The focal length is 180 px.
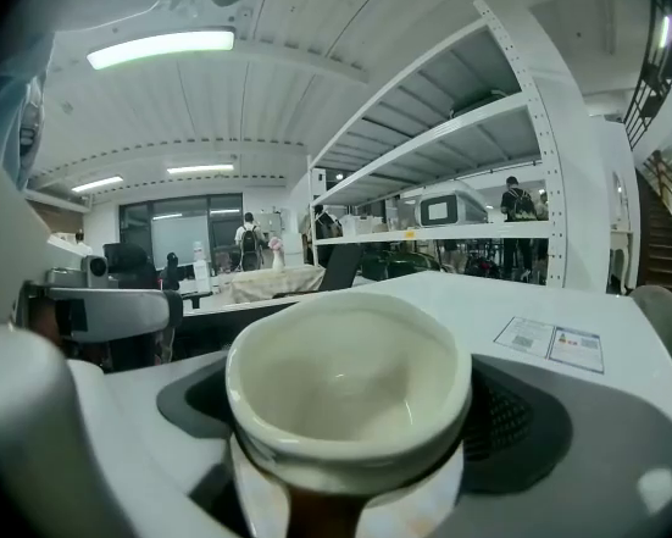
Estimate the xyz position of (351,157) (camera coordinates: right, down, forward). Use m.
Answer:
(0.146, -1.129, 1.699)

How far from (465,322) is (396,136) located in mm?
1642

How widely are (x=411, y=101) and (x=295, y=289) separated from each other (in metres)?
1.61

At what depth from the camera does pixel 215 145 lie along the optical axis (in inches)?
100.42

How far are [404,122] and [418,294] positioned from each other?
1415 millimetres

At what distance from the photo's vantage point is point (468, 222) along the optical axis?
723 mm

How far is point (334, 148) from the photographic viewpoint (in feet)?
4.82

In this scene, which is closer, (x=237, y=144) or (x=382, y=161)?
(x=382, y=161)

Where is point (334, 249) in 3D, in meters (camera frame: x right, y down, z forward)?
(-0.010, -0.138, 1.300)

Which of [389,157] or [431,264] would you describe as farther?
[431,264]

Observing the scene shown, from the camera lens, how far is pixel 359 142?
1.37 metres

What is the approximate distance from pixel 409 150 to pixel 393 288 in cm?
75.0

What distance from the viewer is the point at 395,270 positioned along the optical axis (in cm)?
125.0

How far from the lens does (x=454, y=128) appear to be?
51.0 cm

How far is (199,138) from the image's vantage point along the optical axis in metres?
2.31

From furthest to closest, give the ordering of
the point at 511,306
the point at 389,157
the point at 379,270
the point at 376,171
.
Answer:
the point at 379,270
the point at 376,171
the point at 389,157
the point at 511,306

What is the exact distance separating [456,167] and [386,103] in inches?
24.07

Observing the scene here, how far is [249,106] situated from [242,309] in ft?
9.50

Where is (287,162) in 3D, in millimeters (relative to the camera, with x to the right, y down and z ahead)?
(-1166, -2448, 3898)

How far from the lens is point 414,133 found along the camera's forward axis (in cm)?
121.5

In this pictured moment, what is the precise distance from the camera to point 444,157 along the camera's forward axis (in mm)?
834

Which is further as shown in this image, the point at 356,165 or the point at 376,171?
the point at 356,165

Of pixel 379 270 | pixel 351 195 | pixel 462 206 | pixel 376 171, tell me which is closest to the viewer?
pixel 462 206
